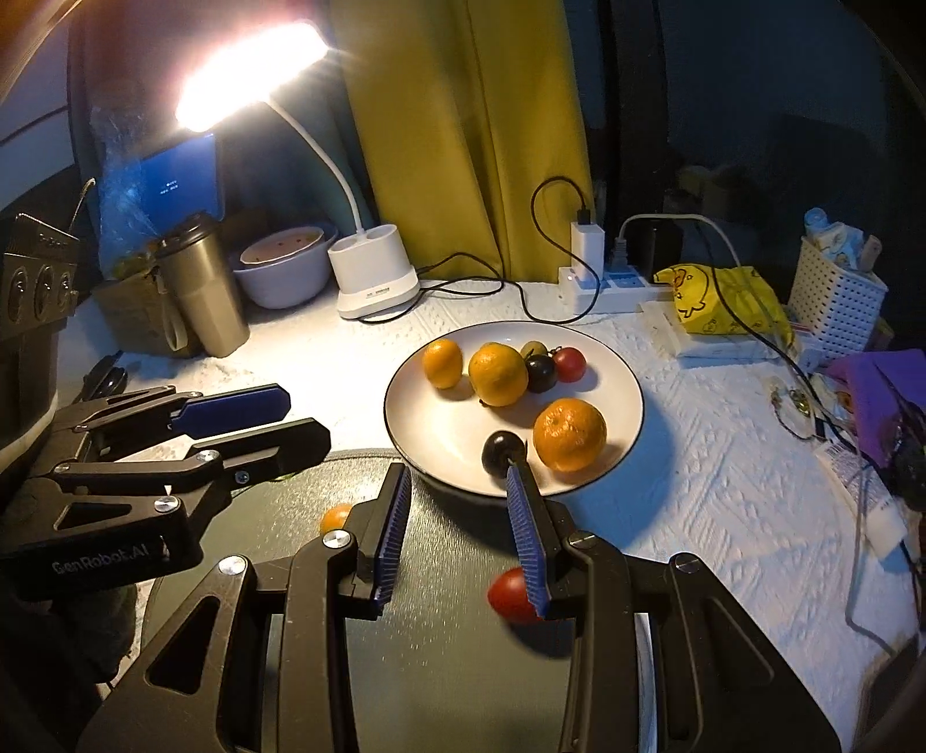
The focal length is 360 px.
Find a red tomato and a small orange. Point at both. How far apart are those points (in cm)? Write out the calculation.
Red tomato: pixel (506, 594), depth ≈ 14.0 cm
Small orange: pixel (570, 432), depth ≈ 18.9 cm
Difference in the image plane ≈ 7.9 cm
Depth difference = 18.9 - 14.0 = 4.9 cm
Straight-line distance = √(difference in the image plane² + depth difference²) = √(7.9² + 4.9²) = 9.3 cm
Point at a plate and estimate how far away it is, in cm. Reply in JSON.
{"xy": [438, 430], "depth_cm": 25.0}
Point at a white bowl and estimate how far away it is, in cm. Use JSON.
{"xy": [281, 283], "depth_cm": 38.9}
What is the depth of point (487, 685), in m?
0.12
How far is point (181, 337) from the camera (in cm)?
33.5
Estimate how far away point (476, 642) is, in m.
0.14
